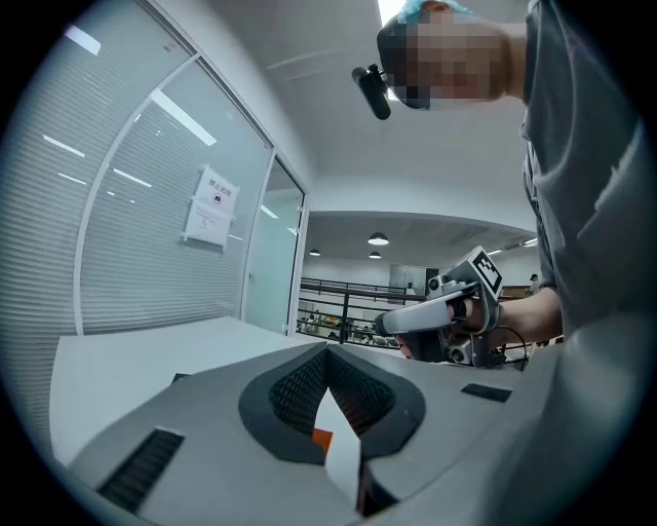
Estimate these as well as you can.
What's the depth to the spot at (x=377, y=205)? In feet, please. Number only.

7.0

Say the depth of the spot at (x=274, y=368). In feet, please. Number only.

0.2

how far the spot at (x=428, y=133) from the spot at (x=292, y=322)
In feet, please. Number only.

12.3

